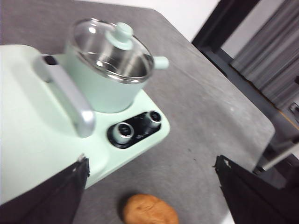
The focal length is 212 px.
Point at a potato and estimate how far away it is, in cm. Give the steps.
Position in the image: (150, 210)
Edge pixels: (123, 208), (173, 208)
Size in the image = 173 - 123 = 50 px
Actual size ~ 8.8 cm
Depth = focal length * actual size / size in the image = 212 * 8.8 / 50 = 37.3 cm
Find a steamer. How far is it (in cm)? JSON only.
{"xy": [110, 79], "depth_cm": 32.9}
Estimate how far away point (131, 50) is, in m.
0.386
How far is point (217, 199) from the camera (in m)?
0.468
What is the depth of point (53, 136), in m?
0.279
